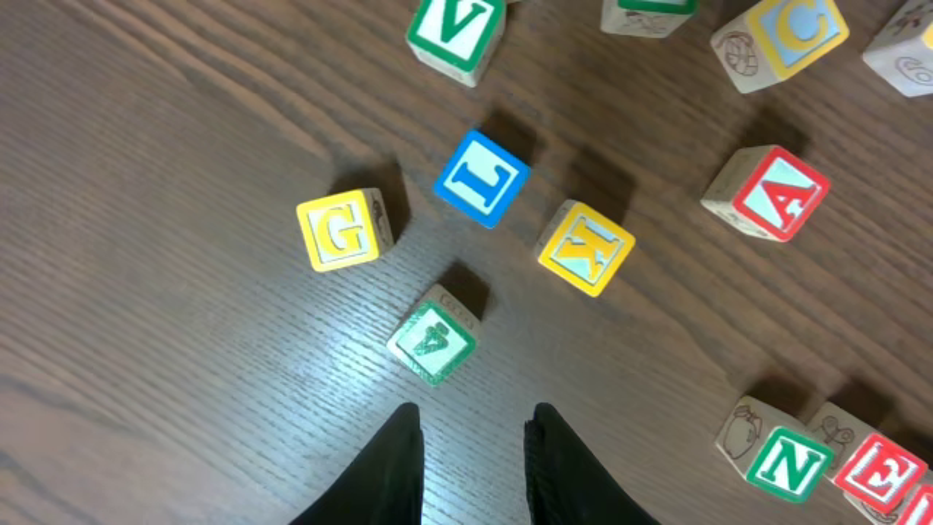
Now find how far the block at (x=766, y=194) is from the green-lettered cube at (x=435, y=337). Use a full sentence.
In the real scene, the green-lettered cube at (x=435, y=337) and the block at (x=766, y=194) are separated by 14.7 cm, point to point.

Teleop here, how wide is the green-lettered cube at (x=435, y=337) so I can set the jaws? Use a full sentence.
The green-lettered cube at (x=435, y=337) is approximately 3.0 cm in width.

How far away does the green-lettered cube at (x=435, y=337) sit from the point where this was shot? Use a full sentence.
From the lens, the green-lettered cube at (x=435, y=337) is about 20.6 cm away.

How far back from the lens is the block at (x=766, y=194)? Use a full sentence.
The depth of the block at (x=766, y=194) is 18.8 cm.

